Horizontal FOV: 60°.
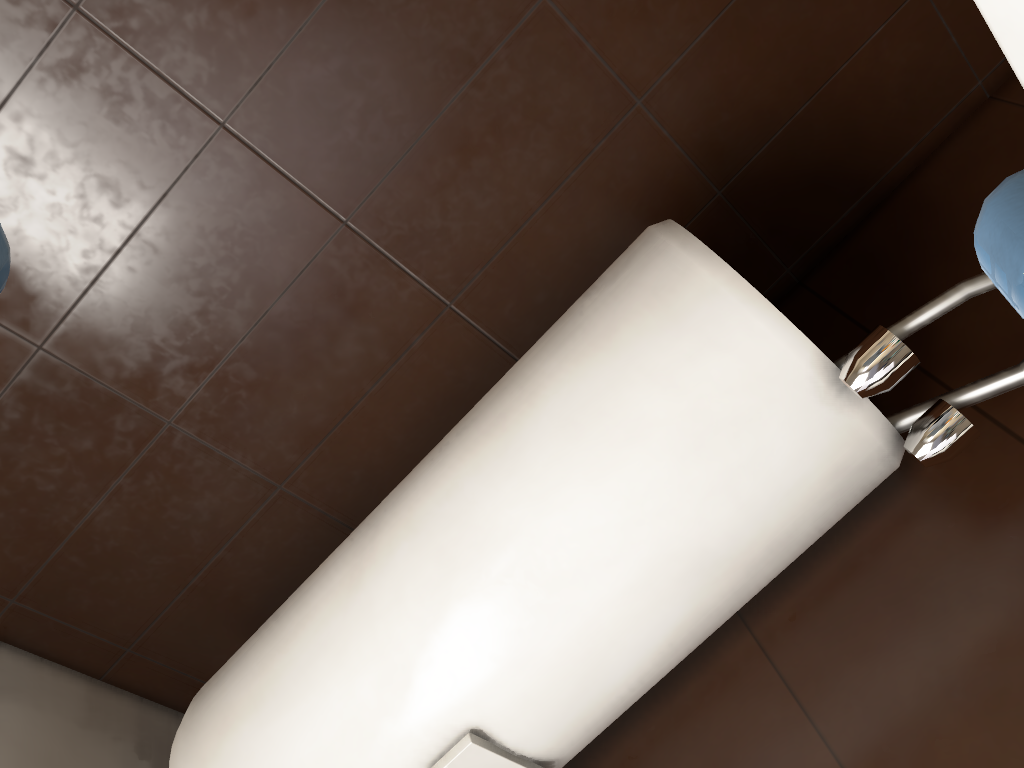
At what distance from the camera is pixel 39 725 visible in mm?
1674

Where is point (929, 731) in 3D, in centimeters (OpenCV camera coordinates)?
(55.2, 46.0, 116.4)

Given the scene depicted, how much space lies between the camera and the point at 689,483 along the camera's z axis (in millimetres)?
1191

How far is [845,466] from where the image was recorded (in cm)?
120.9

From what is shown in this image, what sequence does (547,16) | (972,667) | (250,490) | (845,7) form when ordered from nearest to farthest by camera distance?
(972,667)
(547,16)
(845,7)
(250,490)

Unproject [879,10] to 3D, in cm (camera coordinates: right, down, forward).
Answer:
(66.2, -67.3, 158.6)

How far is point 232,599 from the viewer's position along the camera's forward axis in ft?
6.05

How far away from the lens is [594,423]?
4.033 ft

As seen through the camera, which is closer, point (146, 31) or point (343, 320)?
point (146, 31)

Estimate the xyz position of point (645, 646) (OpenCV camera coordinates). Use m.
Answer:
(0.194, 0.382, 1.281)

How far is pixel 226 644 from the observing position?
189.7 centimetres

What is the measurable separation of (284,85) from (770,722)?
1241mm

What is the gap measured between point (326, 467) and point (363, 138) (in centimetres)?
65.3

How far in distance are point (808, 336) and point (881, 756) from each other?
80.0cm

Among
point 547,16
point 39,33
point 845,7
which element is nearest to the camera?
point 39,33

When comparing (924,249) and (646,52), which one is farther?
(924,249)

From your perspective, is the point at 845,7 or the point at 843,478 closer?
the point at 843,478

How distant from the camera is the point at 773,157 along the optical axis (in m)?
1.67

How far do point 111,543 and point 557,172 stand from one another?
1.11 metres

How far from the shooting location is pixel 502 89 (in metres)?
1.48

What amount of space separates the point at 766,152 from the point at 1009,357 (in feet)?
1.87

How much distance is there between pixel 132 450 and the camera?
5.338ft

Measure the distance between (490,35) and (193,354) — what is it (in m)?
0.75
